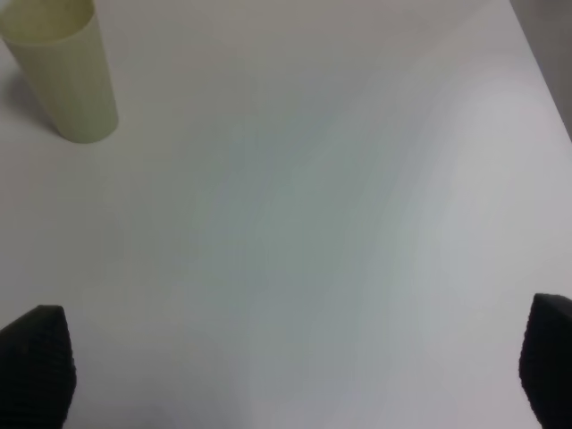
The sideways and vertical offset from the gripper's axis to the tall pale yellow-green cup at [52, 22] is 174 mm left and 47 mm up.
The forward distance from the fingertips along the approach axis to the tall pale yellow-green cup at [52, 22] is 358 mm.
